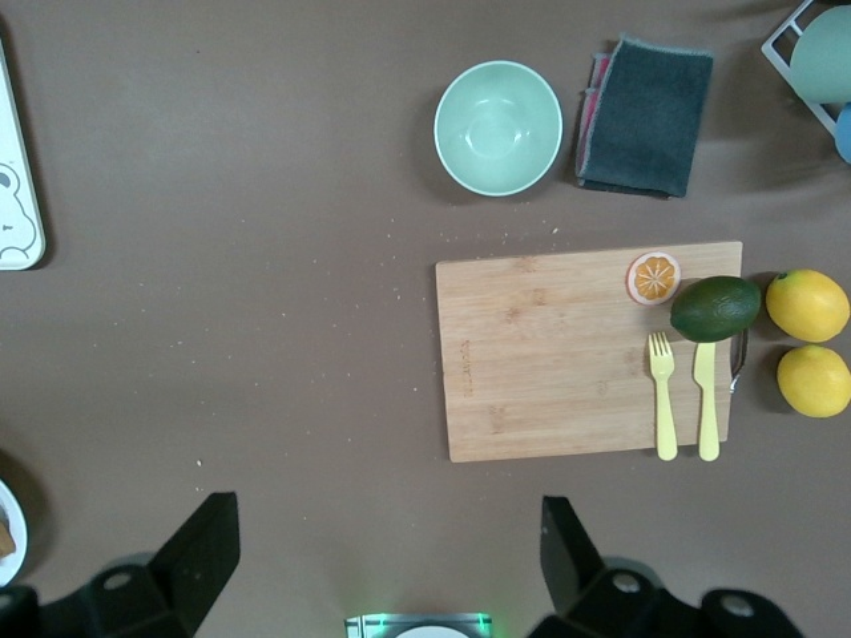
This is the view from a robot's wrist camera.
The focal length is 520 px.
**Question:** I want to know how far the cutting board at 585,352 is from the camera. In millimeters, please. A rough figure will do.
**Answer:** 574mm.

